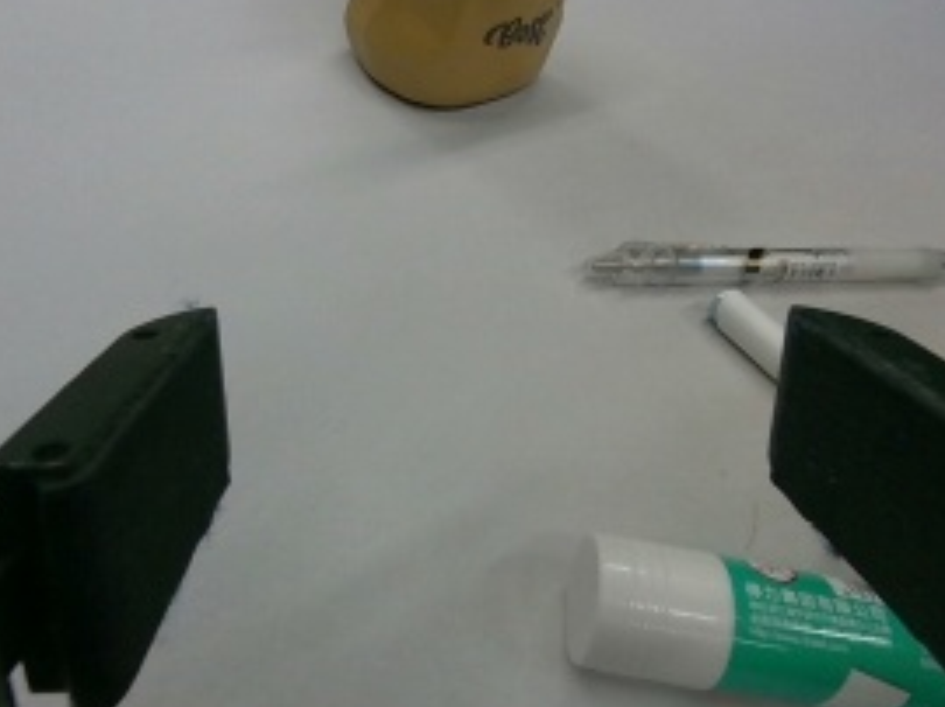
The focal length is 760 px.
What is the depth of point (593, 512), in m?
0.18
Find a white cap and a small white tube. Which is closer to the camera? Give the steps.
White cap: pixel (649, 603), depth ≈ 14.8 cm
Small white tube: pixel (754, 330), depth ≈ 22.2 cm
Depths: 14.8 < 22.2
Closer to the camera: white cap
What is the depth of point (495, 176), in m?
0.27
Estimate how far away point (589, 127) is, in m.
0.31
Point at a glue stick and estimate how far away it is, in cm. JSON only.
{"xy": [691, 621], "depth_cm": 14.7}
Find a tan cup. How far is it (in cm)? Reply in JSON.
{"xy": [453, 15], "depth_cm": 26.3}
